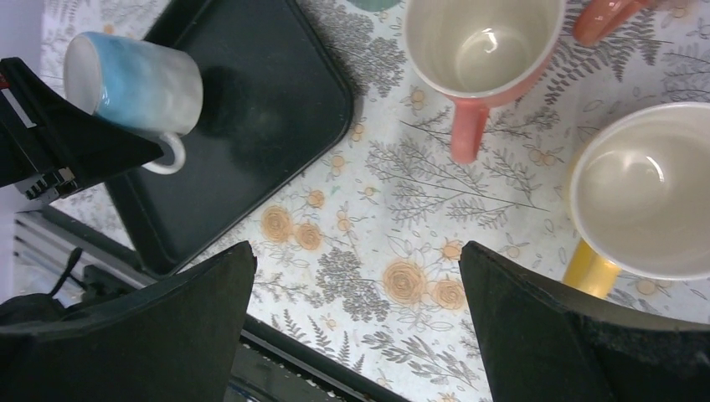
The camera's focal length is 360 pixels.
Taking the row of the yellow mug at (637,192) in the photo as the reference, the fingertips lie below it.
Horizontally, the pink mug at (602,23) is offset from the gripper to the right.
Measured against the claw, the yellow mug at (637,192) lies right.
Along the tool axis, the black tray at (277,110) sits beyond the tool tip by 226 mm.
